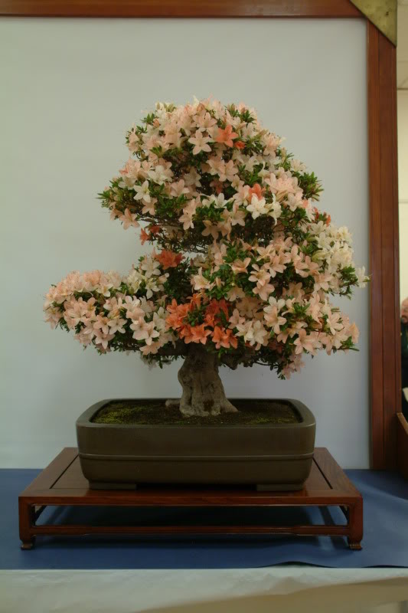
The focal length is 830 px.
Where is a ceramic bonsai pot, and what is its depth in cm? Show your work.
Location: (196, 451)
Endpoints: (79, 451), (313, 449)
Apparent size = sqrt((313 - 79)^2 + (451 - 449)^2) = 234 px
Actual size: about 47.0 cm
Depth = focal length * actual size / apparent size = 830 * 47.0 / 234 = 166.7 cm
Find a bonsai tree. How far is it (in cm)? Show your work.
Location: (216, 255)
Endpoints: (213, 101), (216, 414)
Apparent size = sqrt((216 - 213)^2 + (414 - 101)^2) = 313 px
Actual size: about 62.5 cm
Depth = focal length * actual size / apparent size = 830 * 62.5 / 313 = 165.7 cm
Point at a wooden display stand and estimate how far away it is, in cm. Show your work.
Location: (79, 493)
Endpoints: (18, 503), (361, 503)
Apparent size = 361 - 18 = 343 px
Actual size: about 68.6 cm
Depth = focal length * actual size / apparent size = 830 * 68.6 / 343 = 166.0 cm
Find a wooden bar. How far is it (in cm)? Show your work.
Location: (383, 245)
Endpoints: (367, 21), (386, 466)
Apparent size = sqrt((386 - 367)^2 + (466 - 21)^2) = 445 px
Actual size: about 115.3 cm
Depth = focal length * actual size / apparent size = 830 * 115.3 / 445 = 215.1 cm
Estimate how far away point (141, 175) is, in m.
1.67
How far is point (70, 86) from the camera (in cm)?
217.9
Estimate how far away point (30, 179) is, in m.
2.19
